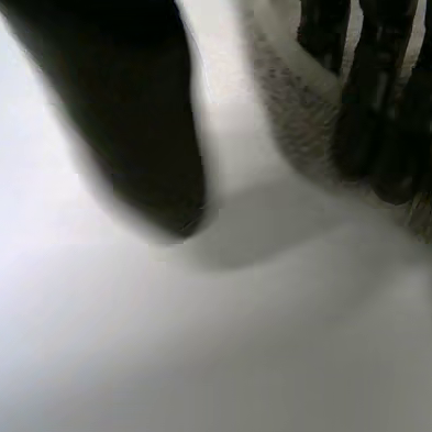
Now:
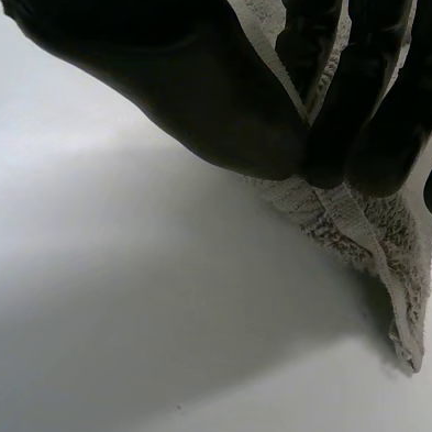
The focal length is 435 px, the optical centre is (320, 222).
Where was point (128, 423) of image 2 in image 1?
out of view
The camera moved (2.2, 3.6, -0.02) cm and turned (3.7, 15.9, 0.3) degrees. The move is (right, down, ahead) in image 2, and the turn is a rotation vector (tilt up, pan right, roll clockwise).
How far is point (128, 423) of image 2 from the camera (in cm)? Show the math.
Match in image 1: out of view, so can't triangulate
Depth ~ 10.1 cm
